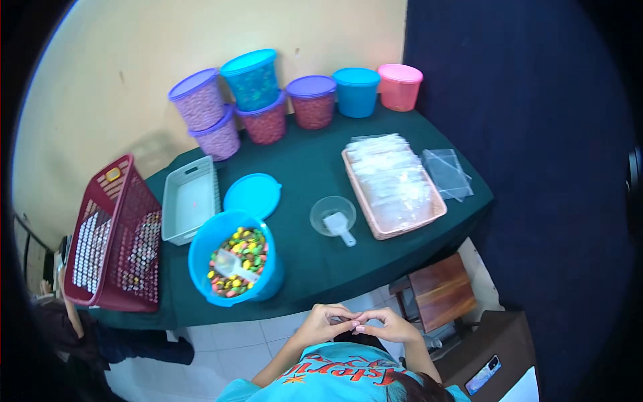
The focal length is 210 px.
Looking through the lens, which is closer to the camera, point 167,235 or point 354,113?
point 167,235

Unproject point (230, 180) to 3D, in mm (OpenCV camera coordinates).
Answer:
(-409, -61, 802)

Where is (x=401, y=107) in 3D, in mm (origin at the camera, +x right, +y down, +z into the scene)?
(349, -408, 855)

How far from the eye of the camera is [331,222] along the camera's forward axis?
0.574 meters

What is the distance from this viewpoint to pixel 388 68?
79.6cm

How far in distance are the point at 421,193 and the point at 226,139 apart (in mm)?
722

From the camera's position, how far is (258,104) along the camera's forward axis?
2.152ft

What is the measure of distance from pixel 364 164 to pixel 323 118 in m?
0.331

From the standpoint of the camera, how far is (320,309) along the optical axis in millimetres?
299

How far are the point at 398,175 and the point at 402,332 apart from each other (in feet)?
1.413

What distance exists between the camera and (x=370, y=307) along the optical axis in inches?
42.85

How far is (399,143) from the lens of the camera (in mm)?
631

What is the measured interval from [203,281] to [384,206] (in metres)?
0.502

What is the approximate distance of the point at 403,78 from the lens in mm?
732

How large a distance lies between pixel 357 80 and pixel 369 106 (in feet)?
0.441

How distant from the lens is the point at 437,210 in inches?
21.59

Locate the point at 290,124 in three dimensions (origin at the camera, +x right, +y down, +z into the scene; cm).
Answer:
(-16.4, -31.7, 88.4)

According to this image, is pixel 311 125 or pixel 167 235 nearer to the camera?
pixel 167 235

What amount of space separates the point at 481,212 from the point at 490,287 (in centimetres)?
38.9

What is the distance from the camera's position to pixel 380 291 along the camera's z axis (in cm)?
114.0
